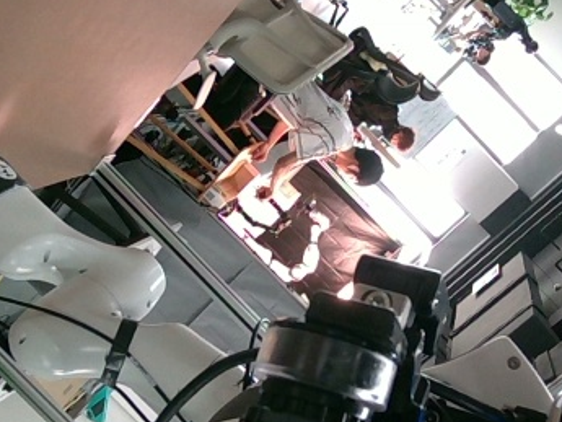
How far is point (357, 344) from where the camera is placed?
154mm

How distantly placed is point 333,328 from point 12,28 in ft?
2.984

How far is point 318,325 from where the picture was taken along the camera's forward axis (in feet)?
0.516

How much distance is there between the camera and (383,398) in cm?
15.5

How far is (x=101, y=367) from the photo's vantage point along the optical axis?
0.872m

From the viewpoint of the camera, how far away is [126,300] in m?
0.945

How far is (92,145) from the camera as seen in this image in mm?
1538

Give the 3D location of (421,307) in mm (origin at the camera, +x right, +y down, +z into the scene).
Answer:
(62, 42, 274)

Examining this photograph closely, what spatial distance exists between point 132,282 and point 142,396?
17.6 cm

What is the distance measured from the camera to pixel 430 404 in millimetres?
264

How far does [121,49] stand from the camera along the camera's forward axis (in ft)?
4.099

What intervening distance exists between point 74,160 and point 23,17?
2.052 feet

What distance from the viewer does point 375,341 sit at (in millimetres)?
157

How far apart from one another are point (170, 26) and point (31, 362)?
29.88 inches

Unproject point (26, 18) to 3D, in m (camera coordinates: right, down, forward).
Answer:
(-0.358, -0.271, 0.935)

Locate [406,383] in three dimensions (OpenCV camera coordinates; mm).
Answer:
(46, 64, 227)
